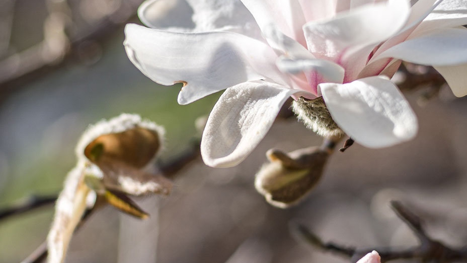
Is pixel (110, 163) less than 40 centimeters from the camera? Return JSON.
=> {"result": true}
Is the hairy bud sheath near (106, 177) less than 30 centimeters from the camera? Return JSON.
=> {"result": true}
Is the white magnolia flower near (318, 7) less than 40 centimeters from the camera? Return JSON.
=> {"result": true}
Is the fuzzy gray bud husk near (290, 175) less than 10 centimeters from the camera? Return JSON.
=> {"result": false}
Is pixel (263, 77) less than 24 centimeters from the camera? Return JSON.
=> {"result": true}
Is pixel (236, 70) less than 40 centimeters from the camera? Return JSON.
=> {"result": true}
